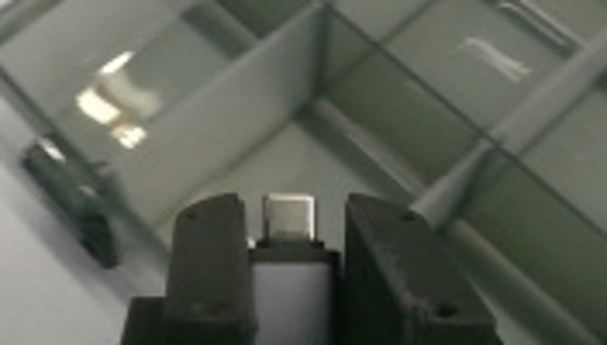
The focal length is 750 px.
Find the depth of the box seen at (536, 101). [m] Answer in JSON.
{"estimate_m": 0.159}
From where this photo was taken, how far away is the small silver plug adapter seen at (291, 319) in m? Answer in JSON.
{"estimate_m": 0.098}
Checking: how far is the surface at (277, 319) from my camera right now in m? Answer in JSON.
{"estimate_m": 0.097}
What depth would a depth sensor at the camera report for the surface at (553, 91) in m? Answer in JSON.
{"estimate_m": 0.166}
